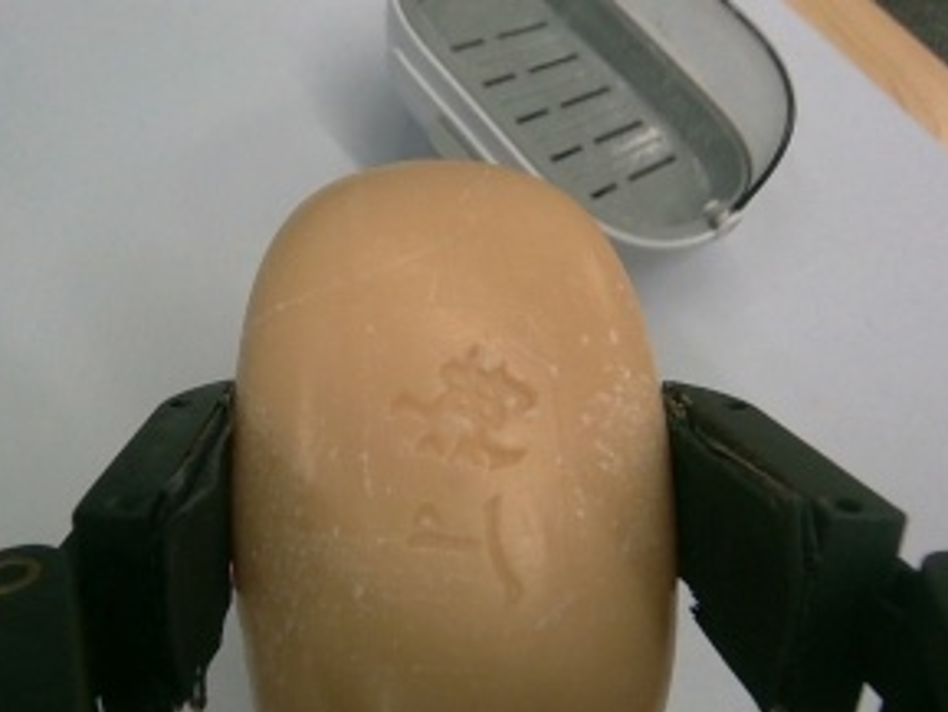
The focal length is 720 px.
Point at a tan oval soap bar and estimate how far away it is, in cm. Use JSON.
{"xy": [454, 536], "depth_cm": 7.5}
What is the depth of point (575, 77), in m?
0.23
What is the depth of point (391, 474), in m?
0.08
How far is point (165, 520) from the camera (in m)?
0.07
